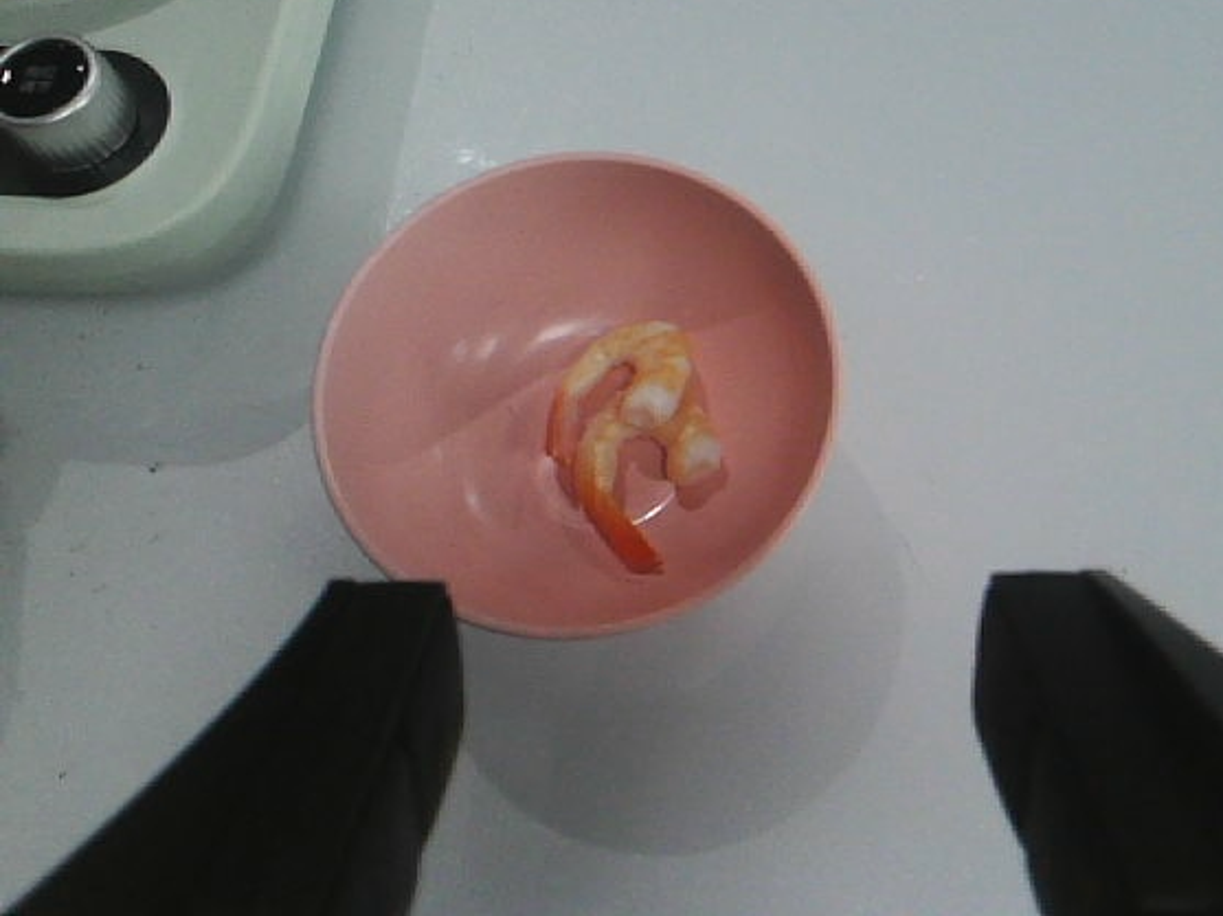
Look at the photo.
**Question:** Ignore everything else; how wide is the pink bowl, in cm? Number only.
**Answer:** 13.3

**Question:** How far away from the viewer does the pink bowl sit, in cm? Number only.
**Answer:** 32.0

